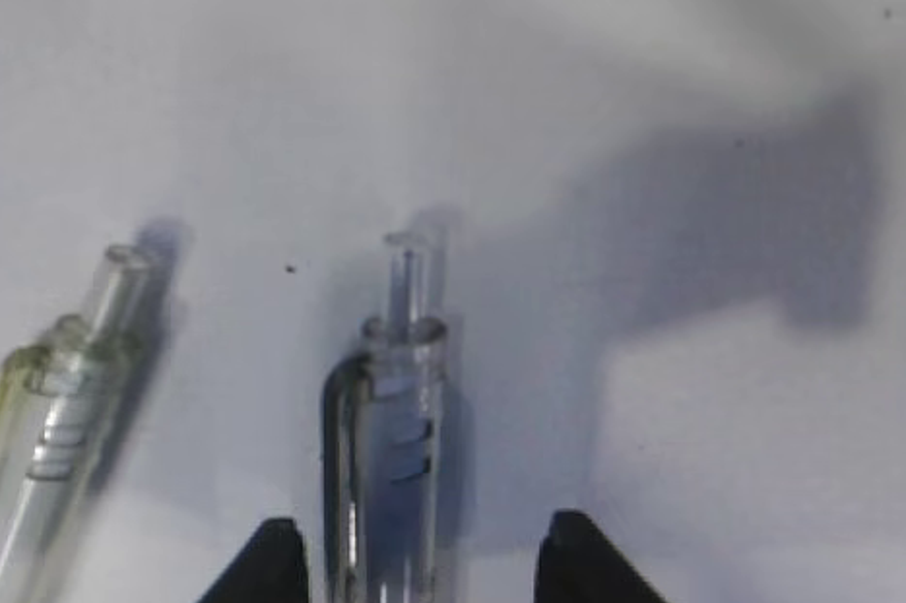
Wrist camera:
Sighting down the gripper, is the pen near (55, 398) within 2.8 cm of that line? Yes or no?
No

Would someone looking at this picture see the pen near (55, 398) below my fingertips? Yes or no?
No

